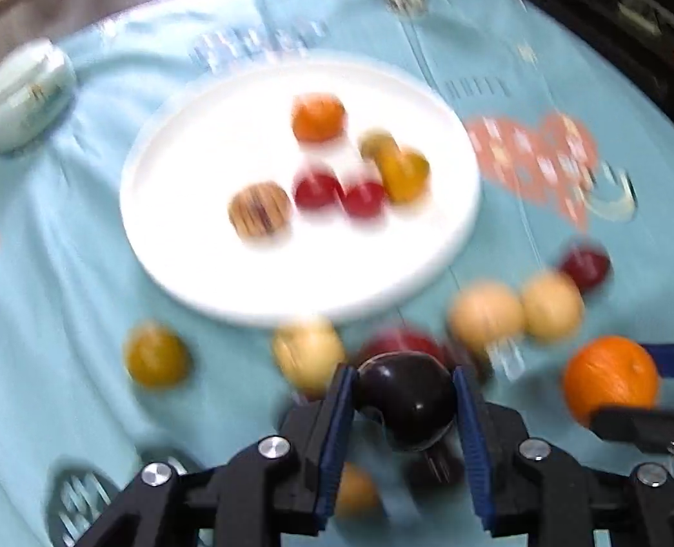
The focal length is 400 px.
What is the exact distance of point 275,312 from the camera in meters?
0.205

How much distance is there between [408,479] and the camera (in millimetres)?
177

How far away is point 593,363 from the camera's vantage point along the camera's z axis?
13.8 centimetres

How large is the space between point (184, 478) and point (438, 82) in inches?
15.72

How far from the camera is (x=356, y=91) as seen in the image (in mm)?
329

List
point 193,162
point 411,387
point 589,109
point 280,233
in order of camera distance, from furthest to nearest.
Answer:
point 589,109, point 193,162, point 280,233, point 411,387

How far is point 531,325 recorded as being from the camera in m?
0.216

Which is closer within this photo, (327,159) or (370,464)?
(370,464)

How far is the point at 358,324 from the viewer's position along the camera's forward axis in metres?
0.236

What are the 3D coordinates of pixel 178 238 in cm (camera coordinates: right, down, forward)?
(-10.9, -2.3, 25.6)

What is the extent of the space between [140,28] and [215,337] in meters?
0.500

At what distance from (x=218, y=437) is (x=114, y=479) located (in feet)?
0.251

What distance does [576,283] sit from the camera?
0.224 metres

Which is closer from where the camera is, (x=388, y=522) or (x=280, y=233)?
(x=388, y=522)

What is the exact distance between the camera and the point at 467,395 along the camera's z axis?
9.9 centimetres

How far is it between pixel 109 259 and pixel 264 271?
12.4cm

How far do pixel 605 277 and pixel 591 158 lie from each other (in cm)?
16.0

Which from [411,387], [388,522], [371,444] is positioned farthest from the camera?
[371,444]

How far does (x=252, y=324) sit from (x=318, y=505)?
0.175 metres

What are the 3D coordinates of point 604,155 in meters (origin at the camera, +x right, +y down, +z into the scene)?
(0.259, -0.119, 0.314)

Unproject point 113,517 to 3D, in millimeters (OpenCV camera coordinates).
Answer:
(-45, 46, 57)

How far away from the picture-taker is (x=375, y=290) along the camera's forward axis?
0.693 ft

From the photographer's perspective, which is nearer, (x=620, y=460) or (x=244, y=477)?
(x=244, y=477)
